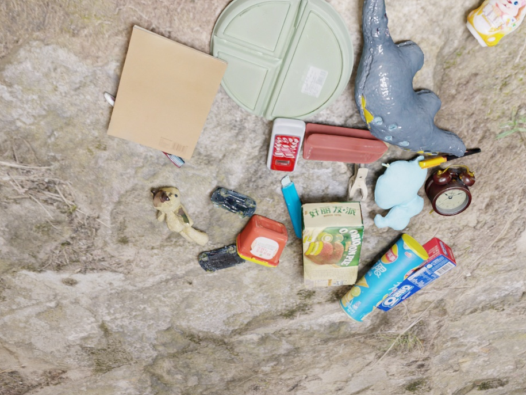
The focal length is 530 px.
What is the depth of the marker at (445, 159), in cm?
97.0
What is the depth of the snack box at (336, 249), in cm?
106.0
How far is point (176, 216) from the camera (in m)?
1.009
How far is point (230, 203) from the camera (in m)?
1.012
